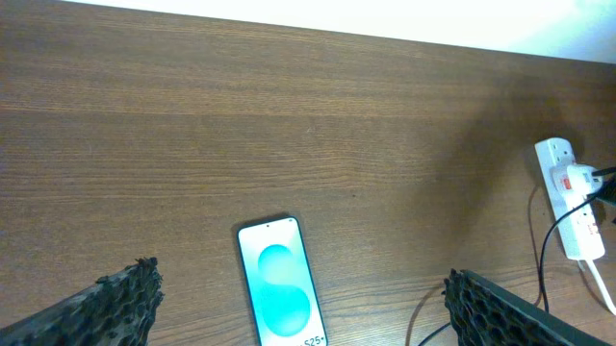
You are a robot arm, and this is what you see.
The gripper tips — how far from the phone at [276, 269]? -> ~282 mm
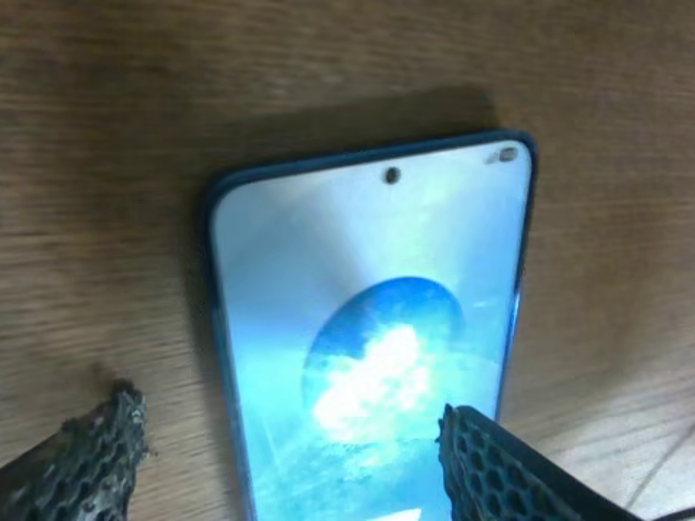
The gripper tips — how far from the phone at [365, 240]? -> ~41 mm
